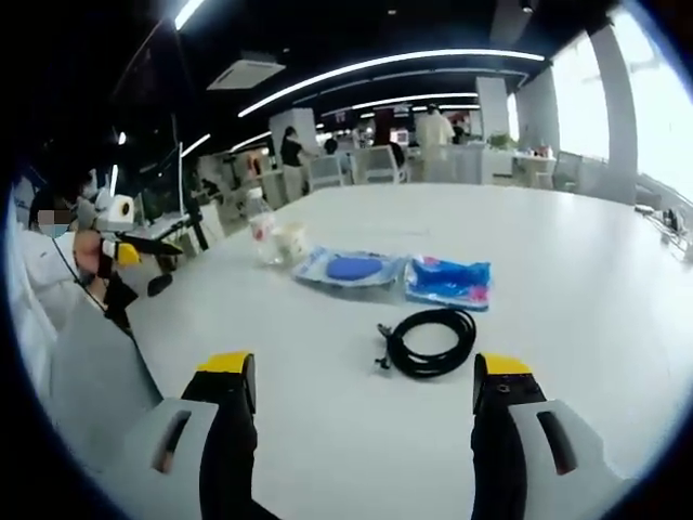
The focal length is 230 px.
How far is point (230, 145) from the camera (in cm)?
454.3
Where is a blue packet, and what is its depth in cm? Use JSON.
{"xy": [439, 282], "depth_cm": 33.6}
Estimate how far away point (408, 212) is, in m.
0.69
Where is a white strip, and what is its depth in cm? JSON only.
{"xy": [208, 135], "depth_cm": 409.6}
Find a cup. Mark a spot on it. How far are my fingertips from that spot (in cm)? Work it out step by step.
Where the fingertips would meet: pixel (377, 346), depth ~ 12.8 cm
Cup: pixel (289, 237), depth ~ 44.4 cm
Forward = object depth - fingertip depth = 44.4 - 12.8 = 31.6 cm
Right of the fingertips ~ -15.0 cm
Down from the fingertips ~ -8.6 cm
Straight-line distance = sqrt(forward**2 + right**2 + down**2) = sqrt(31.6**2 + (-15.0)**2 + (-8.6)**2) = 36.0 cm
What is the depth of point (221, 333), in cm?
31.2
